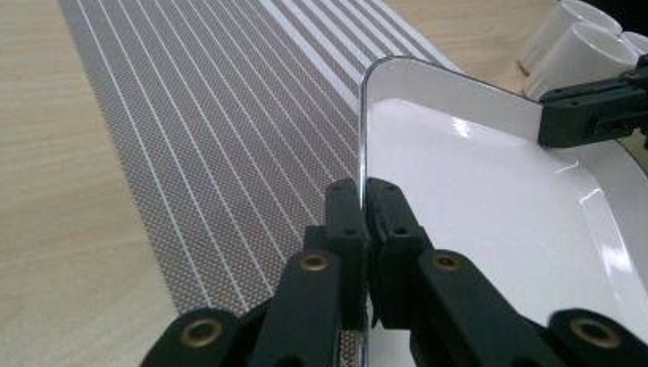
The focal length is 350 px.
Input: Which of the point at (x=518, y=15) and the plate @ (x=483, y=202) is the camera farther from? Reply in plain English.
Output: From the camera's viewpoint, the farther of the point at (x=518, y=15) and the plate @ (x=483, y=202) is the point at (x=518, y=15).
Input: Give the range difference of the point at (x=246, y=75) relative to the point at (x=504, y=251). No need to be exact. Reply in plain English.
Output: From the viewpoint, the point at (x=246, y=75) is farther than the point at (x=504, y=251) by approximately 0.09 metres.
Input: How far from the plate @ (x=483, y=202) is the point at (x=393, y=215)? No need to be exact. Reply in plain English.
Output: In the real scene, the point at (x=393, y=215) and the plate @ (x=483, y=202) are separated by 0.10 metres, point to point.
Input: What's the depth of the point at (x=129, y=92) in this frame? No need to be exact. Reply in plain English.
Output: The point at (x=129, y=92) sits 0.21 metres from the camera.
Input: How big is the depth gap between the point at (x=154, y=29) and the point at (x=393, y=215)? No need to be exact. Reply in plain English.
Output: The offset in depth of the point at (x=154, y=29) relative to the point at (x=393, y=215) is 0.17 metres.
